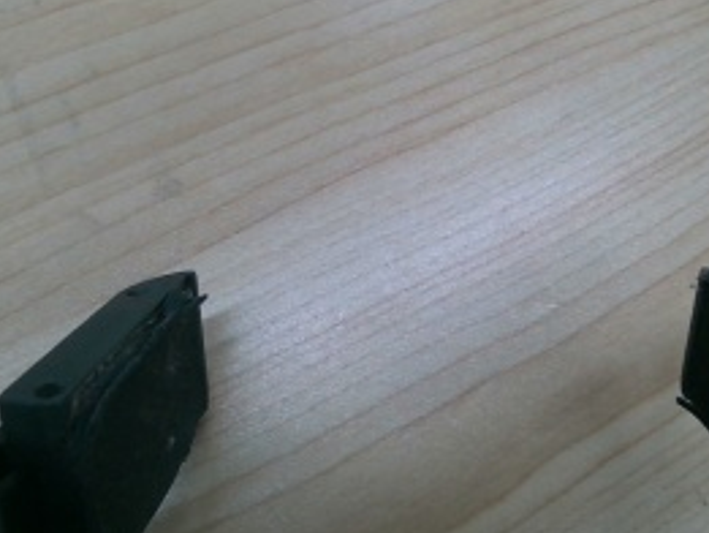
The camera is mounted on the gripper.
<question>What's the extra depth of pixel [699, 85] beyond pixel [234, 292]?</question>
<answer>2.1 cm</answer>
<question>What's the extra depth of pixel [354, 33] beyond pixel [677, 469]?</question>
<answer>2.7 cm</answer>
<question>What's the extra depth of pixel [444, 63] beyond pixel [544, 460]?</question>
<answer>2.6 cm</answer>
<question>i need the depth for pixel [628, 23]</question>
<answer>13.9 cm</answer>
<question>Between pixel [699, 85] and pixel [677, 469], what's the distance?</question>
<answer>8.7 cm</answer>
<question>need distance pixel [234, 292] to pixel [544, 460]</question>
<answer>6.5 cm</answer>
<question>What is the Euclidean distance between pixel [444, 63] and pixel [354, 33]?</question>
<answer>2.1 cm</answer>
